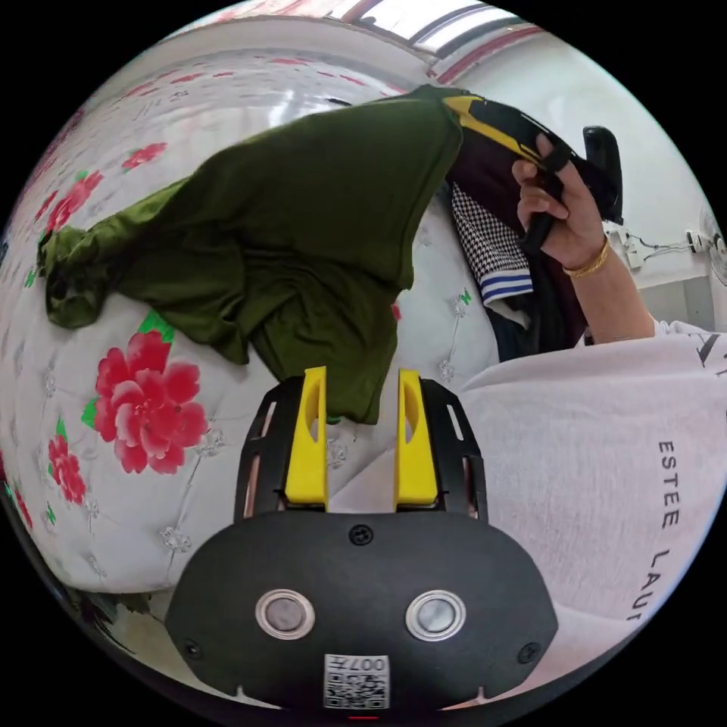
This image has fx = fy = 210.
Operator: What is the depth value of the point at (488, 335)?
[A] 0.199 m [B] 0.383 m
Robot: B
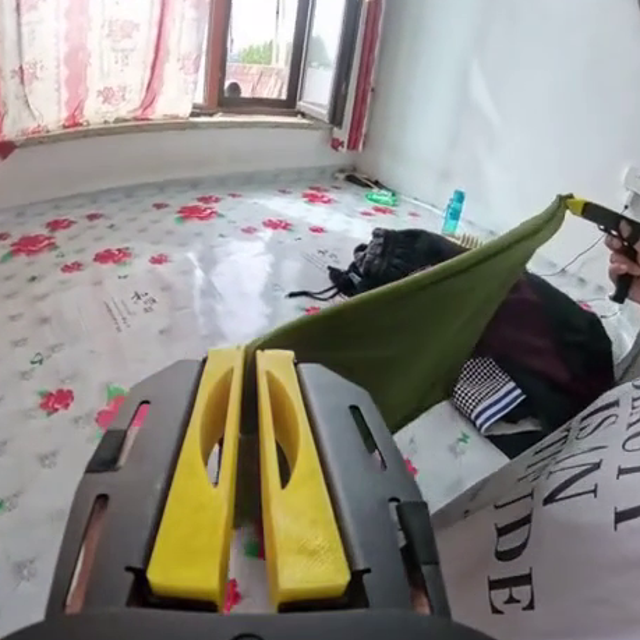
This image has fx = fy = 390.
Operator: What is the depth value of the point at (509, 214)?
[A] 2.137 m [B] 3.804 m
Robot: A
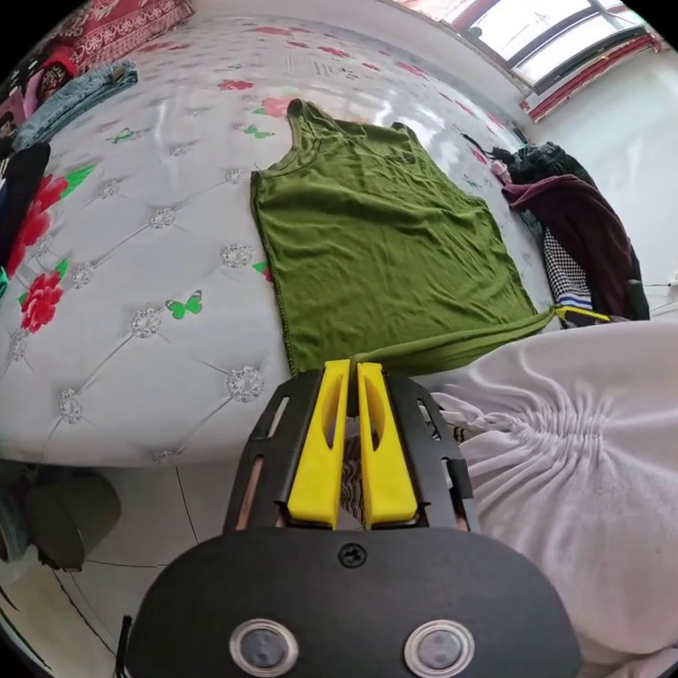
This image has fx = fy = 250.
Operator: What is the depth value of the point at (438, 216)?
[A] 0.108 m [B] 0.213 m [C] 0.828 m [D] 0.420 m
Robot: D
